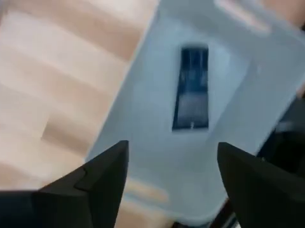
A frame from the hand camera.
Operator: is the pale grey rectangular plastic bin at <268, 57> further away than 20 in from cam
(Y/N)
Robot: N
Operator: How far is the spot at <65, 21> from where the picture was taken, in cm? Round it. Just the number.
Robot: 22
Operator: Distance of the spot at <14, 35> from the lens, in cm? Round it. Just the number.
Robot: 22
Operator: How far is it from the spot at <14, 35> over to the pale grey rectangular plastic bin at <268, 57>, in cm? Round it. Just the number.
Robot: 26
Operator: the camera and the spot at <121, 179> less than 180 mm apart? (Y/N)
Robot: Y
